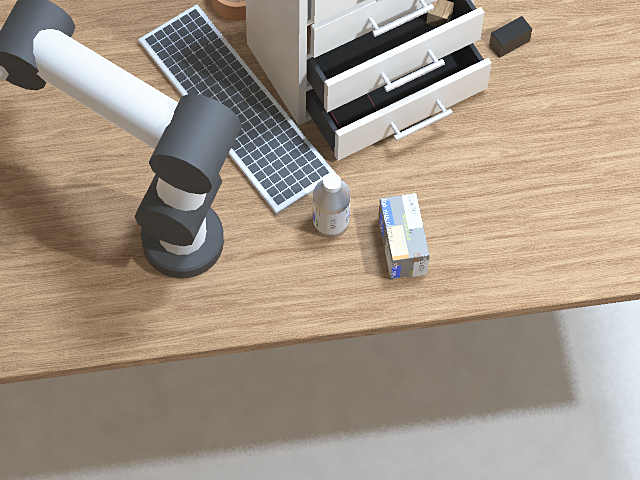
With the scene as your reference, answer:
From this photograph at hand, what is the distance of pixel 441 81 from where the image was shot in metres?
3.740

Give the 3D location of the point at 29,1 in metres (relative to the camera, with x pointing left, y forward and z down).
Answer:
(0.483, 3.556, -0.397)

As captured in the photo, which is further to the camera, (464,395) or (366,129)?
(464,395)

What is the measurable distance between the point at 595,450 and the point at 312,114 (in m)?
1.127

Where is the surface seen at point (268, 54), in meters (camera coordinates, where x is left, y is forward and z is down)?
(0.091, 3.785, -0.329)

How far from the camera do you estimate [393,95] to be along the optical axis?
12.561 feet

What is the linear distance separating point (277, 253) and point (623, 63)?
0.736 meters

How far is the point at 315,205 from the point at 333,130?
0.501 feet

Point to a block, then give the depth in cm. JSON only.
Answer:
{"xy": [510, 36], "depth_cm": 385.4}

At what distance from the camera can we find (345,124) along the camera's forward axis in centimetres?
379.2

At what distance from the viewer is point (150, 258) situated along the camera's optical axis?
366.5 centimetres

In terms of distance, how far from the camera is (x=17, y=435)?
448.2 centimetres

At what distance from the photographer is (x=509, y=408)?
14.840 feet

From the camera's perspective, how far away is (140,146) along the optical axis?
3796mm

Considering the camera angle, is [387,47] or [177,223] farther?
[387,47]

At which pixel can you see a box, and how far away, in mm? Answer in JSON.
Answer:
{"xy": [403, 236], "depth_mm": 3638}

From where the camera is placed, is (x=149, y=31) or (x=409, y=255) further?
(x=149, y=31)

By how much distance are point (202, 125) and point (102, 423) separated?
4.378ft

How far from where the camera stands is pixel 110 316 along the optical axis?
11.976 ft
